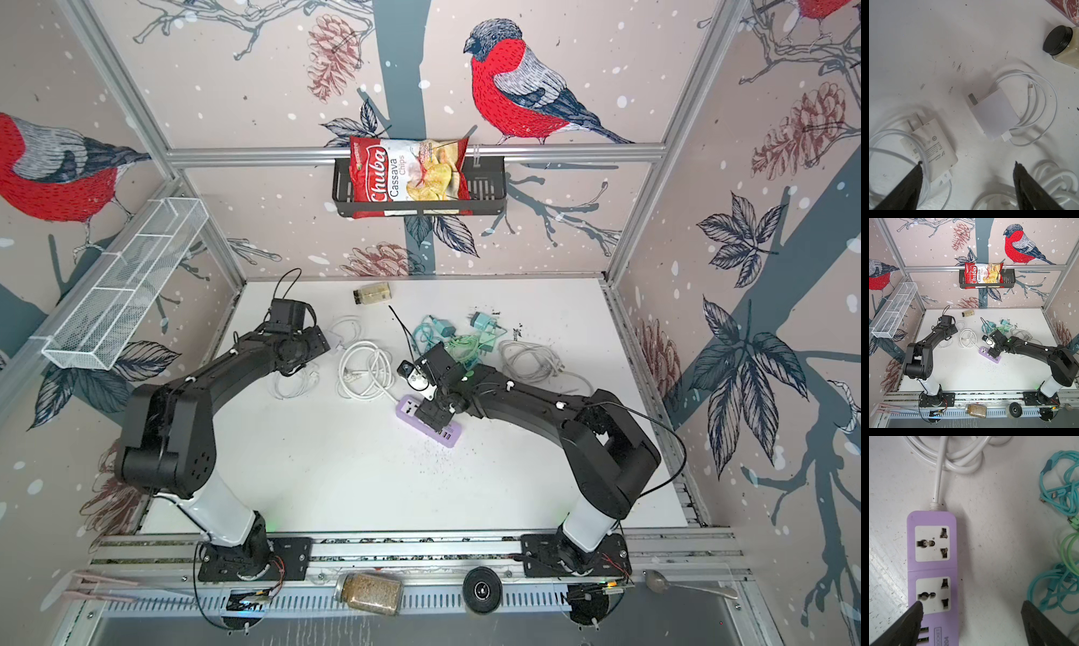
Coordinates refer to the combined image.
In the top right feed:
The in-plane displacement between the gripper axis and the jar at [1078, 49] amounts to 18.2 cm right and 7.4 cm up.
Depth-wise, along the approach, the jar at [1078, 49] lies in front of the fingers by 14.3 cm.
